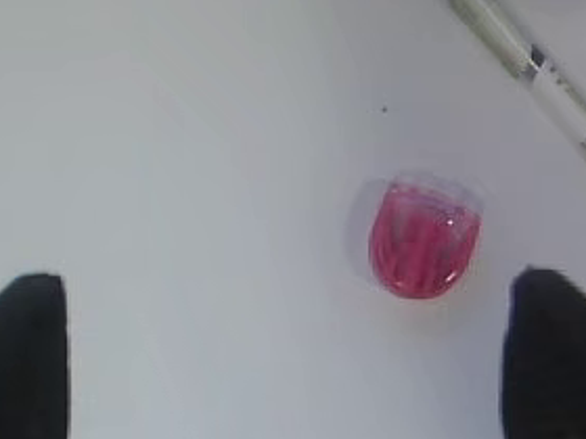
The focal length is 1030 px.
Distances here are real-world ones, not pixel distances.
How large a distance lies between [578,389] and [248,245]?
12.06 inches

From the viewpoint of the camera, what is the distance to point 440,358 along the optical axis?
399 millimetres

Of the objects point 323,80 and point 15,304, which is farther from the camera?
point 323,80

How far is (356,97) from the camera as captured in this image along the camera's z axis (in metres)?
0.407

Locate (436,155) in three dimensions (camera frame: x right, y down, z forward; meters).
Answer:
(0.056, -0.025, 0.405)

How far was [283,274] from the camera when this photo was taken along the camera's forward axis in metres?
0.401

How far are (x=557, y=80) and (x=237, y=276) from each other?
0.145 metres

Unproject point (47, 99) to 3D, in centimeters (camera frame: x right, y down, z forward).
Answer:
(-9.8, -4.8, 40.7)

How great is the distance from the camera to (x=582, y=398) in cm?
9.8

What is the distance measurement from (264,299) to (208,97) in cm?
8.2

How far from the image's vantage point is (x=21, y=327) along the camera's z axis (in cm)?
10.3

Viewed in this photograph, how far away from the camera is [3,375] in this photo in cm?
9.6

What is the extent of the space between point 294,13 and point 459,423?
169 mm

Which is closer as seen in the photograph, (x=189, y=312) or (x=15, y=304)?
(x=15, y=304)

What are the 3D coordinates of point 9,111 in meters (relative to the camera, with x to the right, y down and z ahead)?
(-0.113, -0.043, 0.407)

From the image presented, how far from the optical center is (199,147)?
1.330 ft

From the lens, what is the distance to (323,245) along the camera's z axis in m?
0.402

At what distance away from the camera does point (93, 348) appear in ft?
1.310

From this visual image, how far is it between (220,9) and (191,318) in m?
0.123

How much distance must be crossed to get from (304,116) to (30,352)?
309 mm
